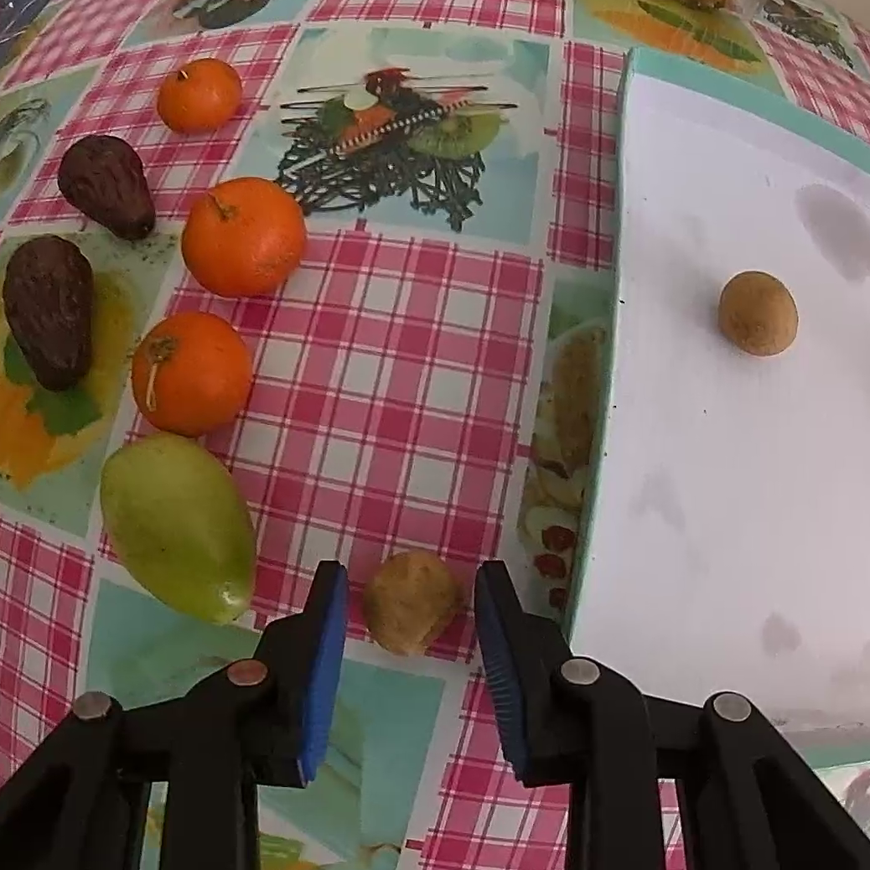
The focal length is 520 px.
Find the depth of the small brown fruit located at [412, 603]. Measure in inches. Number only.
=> 4.6
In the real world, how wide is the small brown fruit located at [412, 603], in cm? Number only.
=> 2.6
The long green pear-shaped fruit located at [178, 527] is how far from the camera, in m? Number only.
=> 0.113
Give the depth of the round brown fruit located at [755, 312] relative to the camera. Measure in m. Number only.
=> 0.123
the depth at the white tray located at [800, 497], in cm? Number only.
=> 13.1
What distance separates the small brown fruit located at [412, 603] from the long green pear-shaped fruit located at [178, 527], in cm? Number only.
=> 5.8
